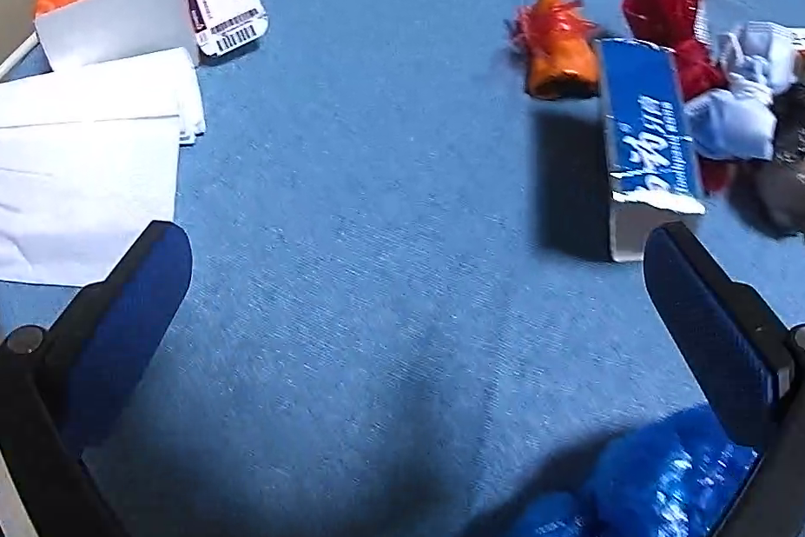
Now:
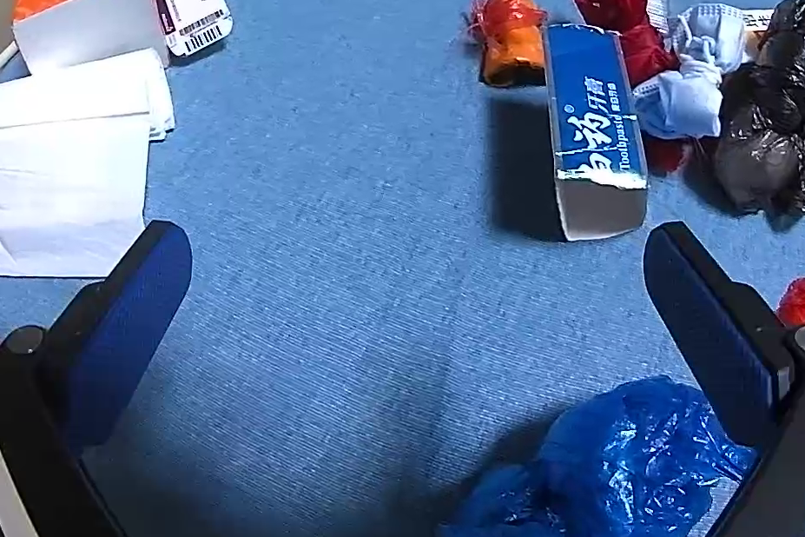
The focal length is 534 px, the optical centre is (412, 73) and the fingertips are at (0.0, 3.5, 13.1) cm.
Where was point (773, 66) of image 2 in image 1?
out of view
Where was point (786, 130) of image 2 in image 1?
out of view
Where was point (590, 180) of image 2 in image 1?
[647, 203]
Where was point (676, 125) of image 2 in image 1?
[726, 146]
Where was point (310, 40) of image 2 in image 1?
[349, 44]
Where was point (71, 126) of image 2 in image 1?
[96, 127]
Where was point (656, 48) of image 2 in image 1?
[704, 64]
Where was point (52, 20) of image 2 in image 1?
[77, 14]
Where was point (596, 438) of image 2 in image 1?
[650, 468]
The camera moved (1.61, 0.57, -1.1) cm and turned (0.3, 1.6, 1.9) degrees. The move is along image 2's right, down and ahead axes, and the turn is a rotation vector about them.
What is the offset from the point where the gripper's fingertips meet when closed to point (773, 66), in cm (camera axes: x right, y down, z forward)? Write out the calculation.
In image 1: out of view, so can't triangulate
Estimated depth ≈ 22.8 cm
Right of the camera ≈ 18.4 cm
Down from the camera ≈ -0.3 cm
Offset = (right, down, depth) − fingertips = (18.4, -0.3, 22.8) − (0.0, 3.5, 13.1) = (18.4, -3.8, 9.7) cm
Between the fingers? no
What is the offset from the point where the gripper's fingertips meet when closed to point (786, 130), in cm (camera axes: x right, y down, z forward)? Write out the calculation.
In image 1: out of view, so can't triangulate
Estimated depth ≈ 22.0 cm
Right of the camera ≈ 18.8 cm
Down from the camera ≈ 2.9 cm
Offset = (right, down, depth) − fingertips = (18.8, 2.9, 22.0) − (0.0, 3.5, 13.1) = (18.8, -0.6, 8.9) cm
Between the fingers? no
